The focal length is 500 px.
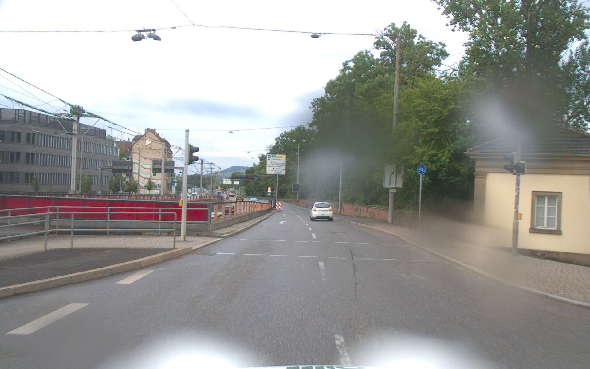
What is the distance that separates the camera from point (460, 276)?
975cm

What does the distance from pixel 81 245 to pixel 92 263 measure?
204 inches

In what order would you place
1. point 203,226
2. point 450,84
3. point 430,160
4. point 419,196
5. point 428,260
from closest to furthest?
point 428,260 → point 203,226 → point 430,160 → point 419,196 → point 450,84

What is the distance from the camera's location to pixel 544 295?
7658 millimetres

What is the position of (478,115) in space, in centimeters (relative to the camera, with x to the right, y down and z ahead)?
(1031, -363, 2860)

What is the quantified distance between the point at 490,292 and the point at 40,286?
685 centimetres

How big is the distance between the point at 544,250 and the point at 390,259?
1231 centimetres

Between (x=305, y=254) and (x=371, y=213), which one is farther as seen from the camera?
(x=371, y=213)

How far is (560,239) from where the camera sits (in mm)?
21665

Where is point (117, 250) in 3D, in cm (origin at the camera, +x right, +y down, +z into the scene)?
(-481, 174, 1307)

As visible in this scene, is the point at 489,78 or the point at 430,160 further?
the point at 489,78

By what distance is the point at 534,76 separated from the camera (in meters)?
38.7

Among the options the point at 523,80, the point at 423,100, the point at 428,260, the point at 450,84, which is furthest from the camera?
the point at 523,80

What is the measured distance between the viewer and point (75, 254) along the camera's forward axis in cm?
1221

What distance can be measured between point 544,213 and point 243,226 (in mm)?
15251

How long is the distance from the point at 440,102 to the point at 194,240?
20403mm

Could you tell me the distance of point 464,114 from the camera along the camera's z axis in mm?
29143

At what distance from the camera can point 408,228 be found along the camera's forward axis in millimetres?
27033

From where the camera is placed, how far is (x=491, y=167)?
22.9 meters

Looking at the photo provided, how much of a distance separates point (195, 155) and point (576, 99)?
29.9m

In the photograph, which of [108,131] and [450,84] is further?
[108,131]

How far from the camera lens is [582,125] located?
36618 mm

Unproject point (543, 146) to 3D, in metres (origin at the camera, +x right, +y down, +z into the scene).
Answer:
(11.08, -1.51, 22.55)
